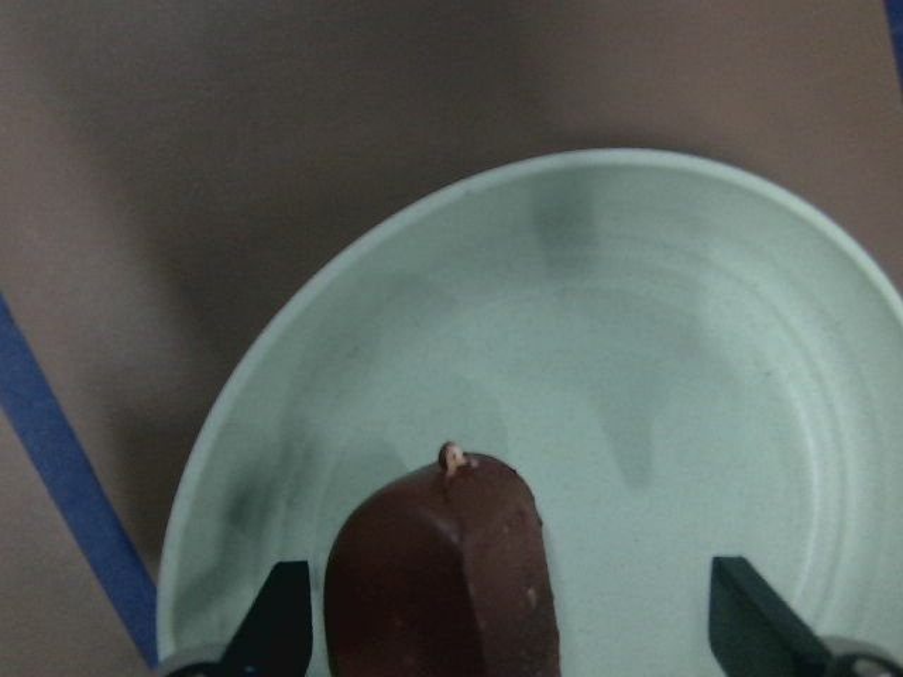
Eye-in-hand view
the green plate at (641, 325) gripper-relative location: right by 3.5 cm, up by 6.1 cm, forward by 1.4 cm
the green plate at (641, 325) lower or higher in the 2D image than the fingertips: higher
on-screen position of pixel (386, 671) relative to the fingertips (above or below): below
